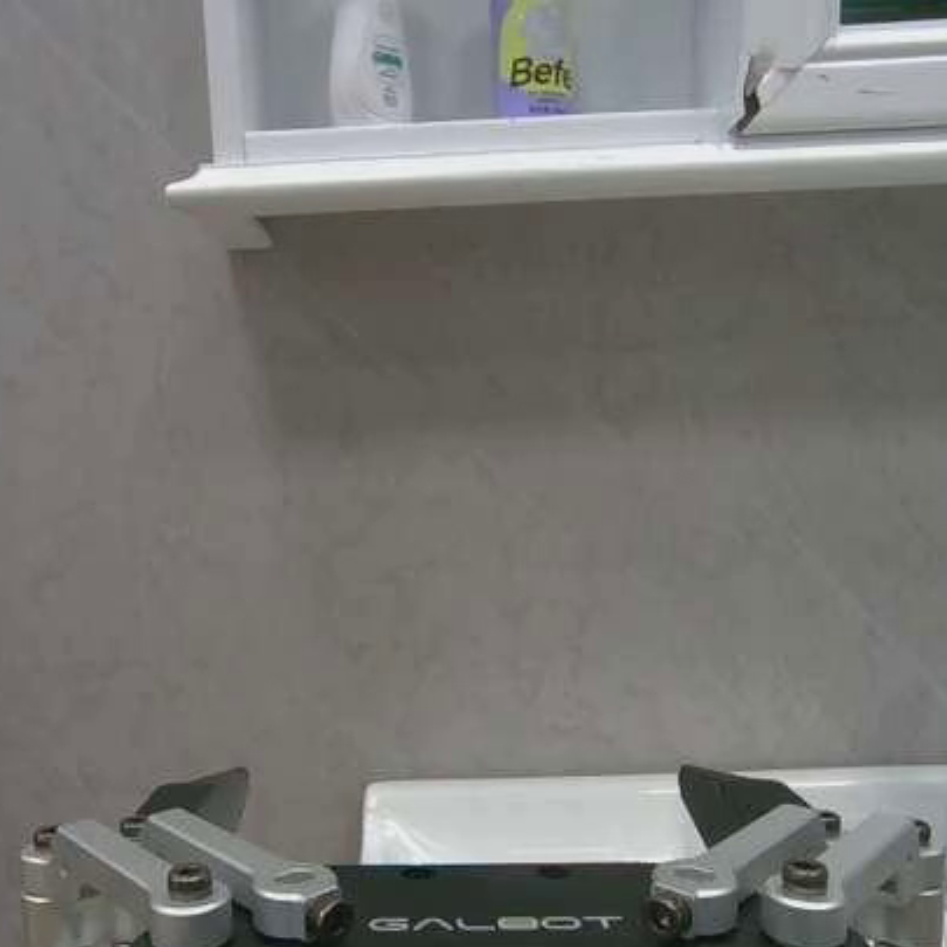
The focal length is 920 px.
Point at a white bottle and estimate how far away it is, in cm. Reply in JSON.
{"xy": [370, 57], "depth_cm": 49.3}
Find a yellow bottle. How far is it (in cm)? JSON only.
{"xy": [536, 57], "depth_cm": 49.6}
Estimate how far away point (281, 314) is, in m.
0.600
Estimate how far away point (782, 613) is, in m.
0.620
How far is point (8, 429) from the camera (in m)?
0.622
